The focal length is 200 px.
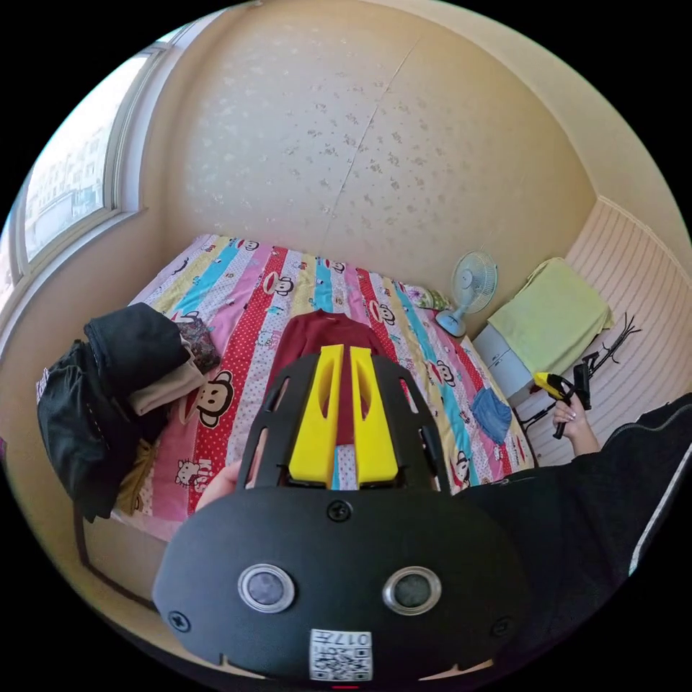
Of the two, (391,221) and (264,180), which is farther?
(391,221)

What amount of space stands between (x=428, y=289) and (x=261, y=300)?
5.573ft

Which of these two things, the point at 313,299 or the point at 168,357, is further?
the point at 313,299

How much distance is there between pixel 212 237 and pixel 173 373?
1582mm

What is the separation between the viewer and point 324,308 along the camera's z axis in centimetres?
131.5

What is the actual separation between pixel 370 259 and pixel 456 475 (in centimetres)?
186.8

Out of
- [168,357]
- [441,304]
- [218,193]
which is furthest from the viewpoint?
[441,304]

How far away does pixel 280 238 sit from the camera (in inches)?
63.75

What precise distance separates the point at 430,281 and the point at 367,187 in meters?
1.198

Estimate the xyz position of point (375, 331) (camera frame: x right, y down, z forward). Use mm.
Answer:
(175, -149, 1360)

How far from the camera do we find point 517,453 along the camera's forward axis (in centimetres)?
102.6

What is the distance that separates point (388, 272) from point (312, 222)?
898 millimetres

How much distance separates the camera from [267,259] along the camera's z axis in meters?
1.467

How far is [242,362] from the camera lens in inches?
32.60

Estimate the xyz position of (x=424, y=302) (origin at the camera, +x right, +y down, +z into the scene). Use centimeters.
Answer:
(73.7, -49.5, 186.8)

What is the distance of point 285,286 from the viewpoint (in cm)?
130.8

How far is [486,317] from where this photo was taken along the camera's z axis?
8.311 ft

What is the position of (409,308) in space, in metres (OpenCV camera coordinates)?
(0.542, -0.409, 1.771)

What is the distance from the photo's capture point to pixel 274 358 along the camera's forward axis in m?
0.909

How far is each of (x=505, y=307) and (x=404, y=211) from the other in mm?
1962

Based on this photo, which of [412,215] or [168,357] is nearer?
[168,357]

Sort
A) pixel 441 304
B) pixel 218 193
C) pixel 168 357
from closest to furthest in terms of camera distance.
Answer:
1. pixel 168 357
2. pixel 218 193
3. pixel 441 304

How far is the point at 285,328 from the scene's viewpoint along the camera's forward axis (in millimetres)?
1047
